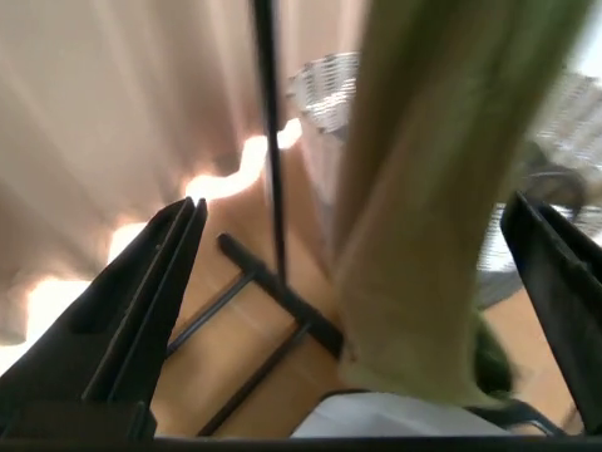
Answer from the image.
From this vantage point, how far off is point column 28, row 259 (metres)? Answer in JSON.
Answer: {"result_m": 0.619}
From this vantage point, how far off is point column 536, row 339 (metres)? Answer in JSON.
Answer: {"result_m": 0.843}
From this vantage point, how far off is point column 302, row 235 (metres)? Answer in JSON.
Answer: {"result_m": 0.894}
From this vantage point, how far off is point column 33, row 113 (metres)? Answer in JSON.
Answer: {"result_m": 0.485}
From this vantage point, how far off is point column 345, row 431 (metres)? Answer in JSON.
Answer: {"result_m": 0.514}
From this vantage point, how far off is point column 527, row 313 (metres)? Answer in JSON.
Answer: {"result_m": 0.869}
